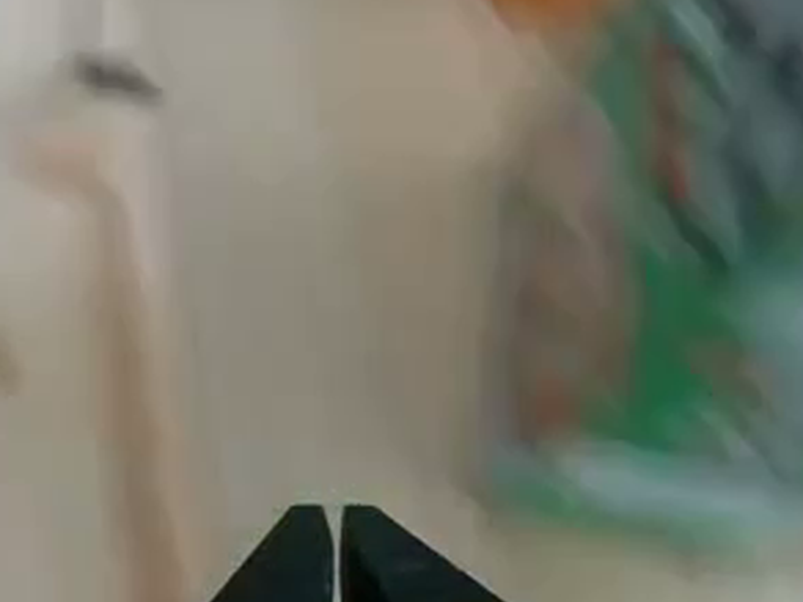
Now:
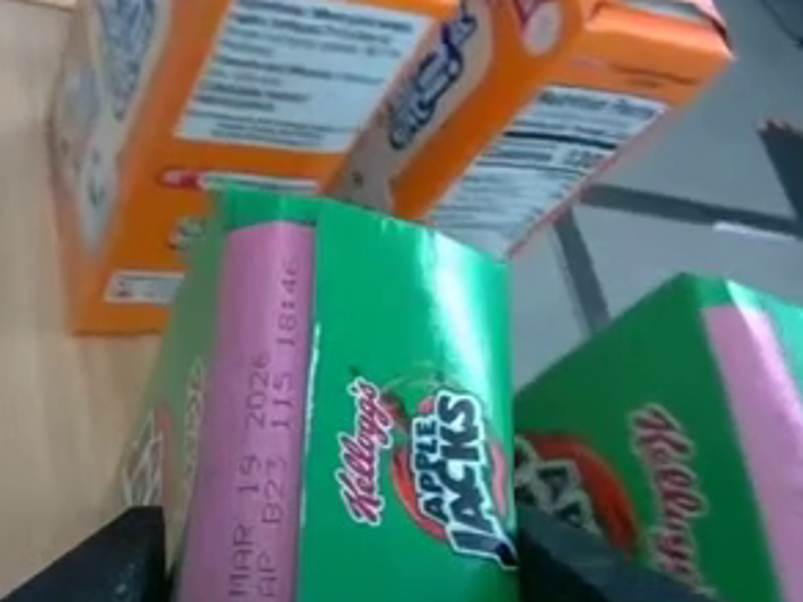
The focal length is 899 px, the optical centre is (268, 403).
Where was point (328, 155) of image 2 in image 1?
out of view
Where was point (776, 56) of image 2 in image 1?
out of view
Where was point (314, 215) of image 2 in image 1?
out of view
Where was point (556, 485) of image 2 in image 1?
out of view
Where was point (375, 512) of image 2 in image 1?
out of view
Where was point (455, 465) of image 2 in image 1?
out of view
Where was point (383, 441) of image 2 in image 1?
out of view
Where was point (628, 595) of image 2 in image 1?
on the gripper
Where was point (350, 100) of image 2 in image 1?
out of view
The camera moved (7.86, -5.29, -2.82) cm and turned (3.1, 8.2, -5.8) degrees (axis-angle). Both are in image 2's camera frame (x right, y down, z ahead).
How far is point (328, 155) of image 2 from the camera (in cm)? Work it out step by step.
In image 1: out of view, so can't triangulate
Depth ≈ 18.0 cm
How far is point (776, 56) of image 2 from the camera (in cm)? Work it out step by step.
In image 1: out of view, so can't triangulate
Depth ≈ 254.2 cm
